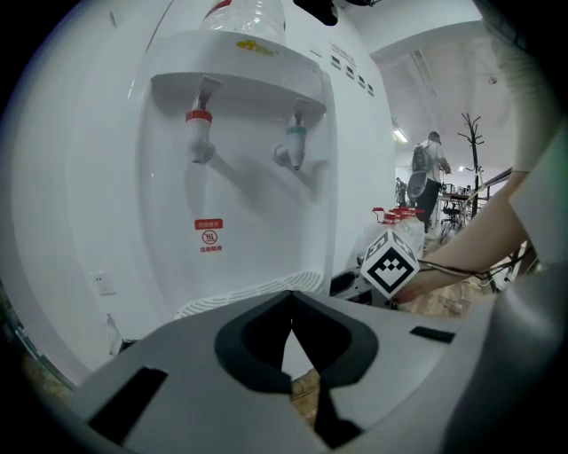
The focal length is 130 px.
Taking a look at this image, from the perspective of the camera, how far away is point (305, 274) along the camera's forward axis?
235 mm

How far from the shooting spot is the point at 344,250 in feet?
2.41

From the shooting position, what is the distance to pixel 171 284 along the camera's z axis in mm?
131

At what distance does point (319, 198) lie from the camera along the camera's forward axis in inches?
8.58

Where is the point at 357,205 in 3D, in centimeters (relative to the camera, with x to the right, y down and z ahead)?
(40.8, -12.3, 70.6)

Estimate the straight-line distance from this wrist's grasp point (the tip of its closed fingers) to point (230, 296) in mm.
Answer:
123

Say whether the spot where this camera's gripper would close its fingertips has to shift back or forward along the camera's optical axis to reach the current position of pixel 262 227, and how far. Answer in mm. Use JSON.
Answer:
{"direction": "forward", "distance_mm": 81}

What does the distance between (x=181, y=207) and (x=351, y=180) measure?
0.74m

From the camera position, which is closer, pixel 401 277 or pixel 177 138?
pixel 177 138

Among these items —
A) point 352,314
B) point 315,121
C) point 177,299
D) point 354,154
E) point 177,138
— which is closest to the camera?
point 352,314

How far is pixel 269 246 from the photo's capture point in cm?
20.1

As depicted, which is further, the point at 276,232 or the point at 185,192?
the point at 276,232

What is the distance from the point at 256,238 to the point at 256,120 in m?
0.17

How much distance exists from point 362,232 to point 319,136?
29.05 inches

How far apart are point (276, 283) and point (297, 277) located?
0.133 ft

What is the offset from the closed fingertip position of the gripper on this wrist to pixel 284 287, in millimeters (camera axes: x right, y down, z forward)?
(-10, 45, 94)

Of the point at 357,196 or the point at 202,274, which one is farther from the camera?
the point at 357,196

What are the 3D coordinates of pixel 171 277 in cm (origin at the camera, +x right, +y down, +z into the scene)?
(-14.3, 6.3, 13.3)

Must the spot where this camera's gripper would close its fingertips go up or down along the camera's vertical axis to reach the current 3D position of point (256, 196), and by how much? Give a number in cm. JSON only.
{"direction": "up", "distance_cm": 9.5}

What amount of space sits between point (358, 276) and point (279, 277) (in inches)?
6.18

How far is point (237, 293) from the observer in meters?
0.18

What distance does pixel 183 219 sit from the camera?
139mm

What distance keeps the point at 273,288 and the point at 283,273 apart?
32mm

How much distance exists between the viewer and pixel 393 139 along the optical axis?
2.964ft

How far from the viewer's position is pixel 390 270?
0.536 feet

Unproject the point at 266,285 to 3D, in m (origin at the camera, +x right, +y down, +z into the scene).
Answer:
(-0.030, 0.094, 0.205)

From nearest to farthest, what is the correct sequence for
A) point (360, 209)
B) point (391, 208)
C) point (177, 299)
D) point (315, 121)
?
1. point (177, 299)
2. point (315, 121)
3. point (360, 209)
4. point (391, 208)
